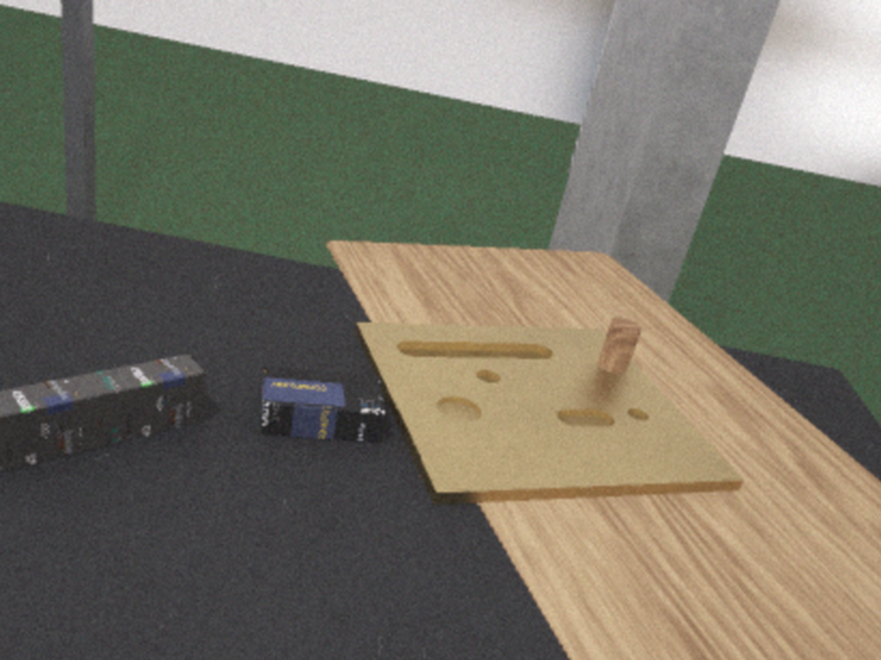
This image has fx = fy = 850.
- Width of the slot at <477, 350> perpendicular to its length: 2.1 centimetres
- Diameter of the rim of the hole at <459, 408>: 2.7 centimetres
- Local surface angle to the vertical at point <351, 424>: 0 degrees
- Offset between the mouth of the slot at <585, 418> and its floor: 0.5 centimetres
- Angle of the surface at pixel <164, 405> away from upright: 0 degrees
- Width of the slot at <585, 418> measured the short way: 1.9 centimetres
